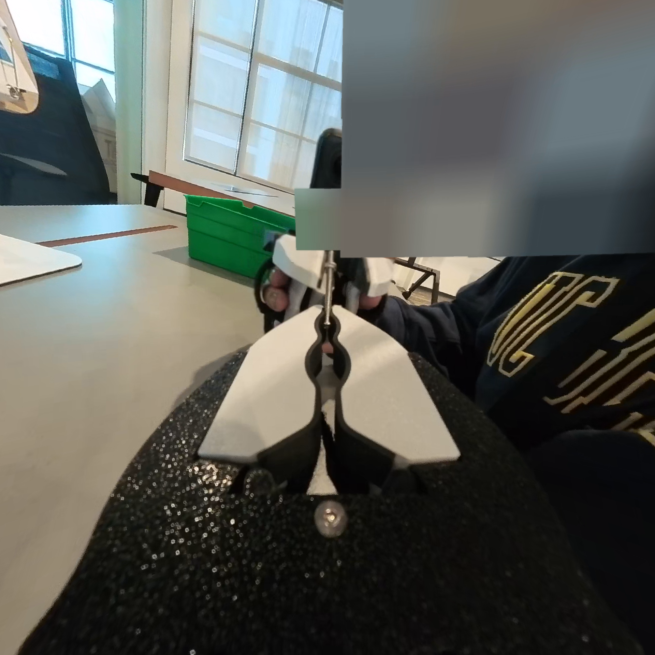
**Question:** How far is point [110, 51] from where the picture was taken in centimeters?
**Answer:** 321.9

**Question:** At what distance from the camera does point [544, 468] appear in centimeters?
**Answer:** 16.7

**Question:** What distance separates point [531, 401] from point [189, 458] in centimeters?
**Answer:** 22.4

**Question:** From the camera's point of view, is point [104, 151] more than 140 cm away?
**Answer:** yep

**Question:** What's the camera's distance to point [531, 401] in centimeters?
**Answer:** 19.7

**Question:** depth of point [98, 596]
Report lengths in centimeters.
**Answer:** 4.3

